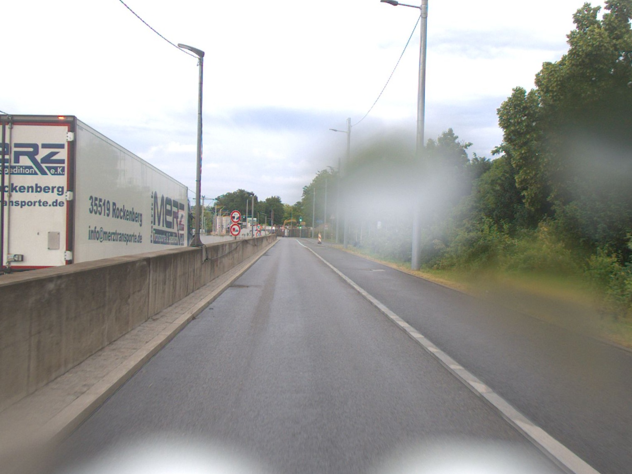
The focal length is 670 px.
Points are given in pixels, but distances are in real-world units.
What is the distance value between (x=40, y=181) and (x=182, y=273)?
3224 mm

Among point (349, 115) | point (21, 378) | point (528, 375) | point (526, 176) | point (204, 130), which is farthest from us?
point (349, 115)

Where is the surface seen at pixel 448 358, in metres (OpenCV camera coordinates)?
(1.57, 1.38, 7.95)

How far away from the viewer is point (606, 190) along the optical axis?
20218 millimetres

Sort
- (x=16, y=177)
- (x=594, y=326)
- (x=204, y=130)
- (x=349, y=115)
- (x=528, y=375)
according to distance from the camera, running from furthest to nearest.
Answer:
(x=349, y=115), (x=204, y=130), (x=16, y=177), (x=594, y=326), (x=528, y=375)

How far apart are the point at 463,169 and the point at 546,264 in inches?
858

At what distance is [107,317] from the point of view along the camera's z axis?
25.8ft

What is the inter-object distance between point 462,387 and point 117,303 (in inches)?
171

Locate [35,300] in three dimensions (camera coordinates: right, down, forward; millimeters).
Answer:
(-2349, 511, 5615)

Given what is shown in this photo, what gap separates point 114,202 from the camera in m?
15.0

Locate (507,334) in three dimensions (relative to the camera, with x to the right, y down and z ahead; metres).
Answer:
(2.75, 1.34, 9.60)

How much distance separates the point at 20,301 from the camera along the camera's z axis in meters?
5.27

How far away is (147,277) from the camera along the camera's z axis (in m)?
10.1

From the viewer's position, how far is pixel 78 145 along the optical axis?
41.0ft

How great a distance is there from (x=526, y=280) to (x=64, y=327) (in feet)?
48.4

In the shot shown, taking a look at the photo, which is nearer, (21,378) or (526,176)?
(21,378)

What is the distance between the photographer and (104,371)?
661cm

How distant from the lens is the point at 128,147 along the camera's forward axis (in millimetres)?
16296

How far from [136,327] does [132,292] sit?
47cm

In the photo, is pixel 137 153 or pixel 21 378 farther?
pixel 137 153

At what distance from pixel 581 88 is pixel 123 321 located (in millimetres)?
19631

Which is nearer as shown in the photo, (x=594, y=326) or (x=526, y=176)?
(x=594, y=326)

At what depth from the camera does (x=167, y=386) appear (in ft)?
21.1
